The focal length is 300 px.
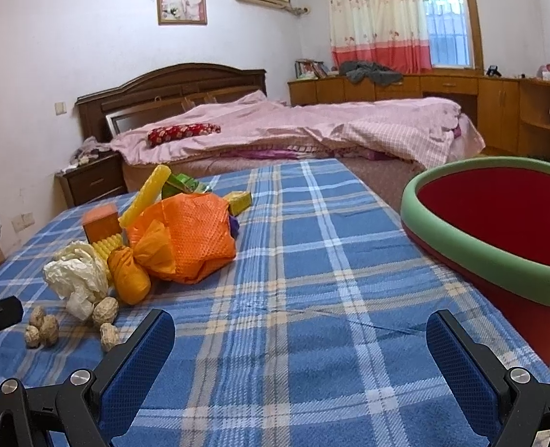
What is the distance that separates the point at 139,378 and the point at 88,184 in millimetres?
1945

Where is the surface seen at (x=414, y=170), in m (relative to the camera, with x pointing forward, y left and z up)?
(0.743, -0.374, 0.146)

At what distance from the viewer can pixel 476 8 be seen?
2.045 meters

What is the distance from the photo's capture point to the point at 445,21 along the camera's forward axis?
8.054 ft

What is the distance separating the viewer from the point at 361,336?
148 millimetres

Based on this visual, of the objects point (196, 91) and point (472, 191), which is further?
point (196, 91)

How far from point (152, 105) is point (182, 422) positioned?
248.5 centimetres

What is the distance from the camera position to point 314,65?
3.472 m

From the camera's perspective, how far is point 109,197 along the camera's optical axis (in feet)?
5.782

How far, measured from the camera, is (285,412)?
11.4 cm

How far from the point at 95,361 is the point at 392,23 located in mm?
3727

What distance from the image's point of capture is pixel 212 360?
0.150m

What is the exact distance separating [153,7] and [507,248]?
2.868 metres

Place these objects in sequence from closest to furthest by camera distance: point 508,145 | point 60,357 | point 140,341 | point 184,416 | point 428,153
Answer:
1. point 140,341
2. point 184,416
3. point 60,357
4. point 428,153
5. point 508,145

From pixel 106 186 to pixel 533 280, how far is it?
2053 mm

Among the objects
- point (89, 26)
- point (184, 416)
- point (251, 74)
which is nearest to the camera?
point (184, 416)

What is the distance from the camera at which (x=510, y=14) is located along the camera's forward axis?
178.9 centimetres

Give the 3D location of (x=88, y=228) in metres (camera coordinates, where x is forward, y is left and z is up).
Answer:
(0.273, 0.197, -0.005)

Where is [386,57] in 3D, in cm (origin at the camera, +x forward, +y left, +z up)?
(290.9, -123.5, 193.0)

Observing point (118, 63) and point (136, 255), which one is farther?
point (118, 63)

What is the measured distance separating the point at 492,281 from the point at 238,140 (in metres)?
1.163

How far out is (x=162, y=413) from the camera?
119mm

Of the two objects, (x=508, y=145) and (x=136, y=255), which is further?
(x=508, y=145)
